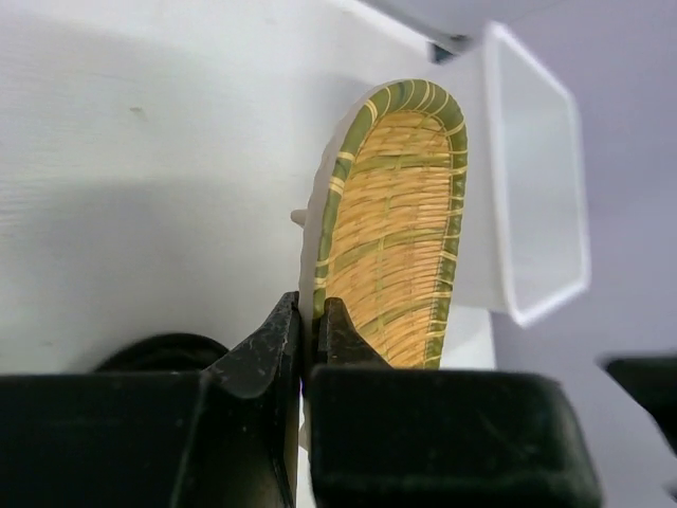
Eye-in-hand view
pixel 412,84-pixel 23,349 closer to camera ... pixel 412,84
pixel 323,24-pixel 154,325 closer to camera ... pixel 154,325
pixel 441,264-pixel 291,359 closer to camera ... pixel 291,359
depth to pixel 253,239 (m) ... 0.360
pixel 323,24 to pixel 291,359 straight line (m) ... 0.444
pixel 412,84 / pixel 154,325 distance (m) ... 0.232
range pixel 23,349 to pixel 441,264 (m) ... 0.248
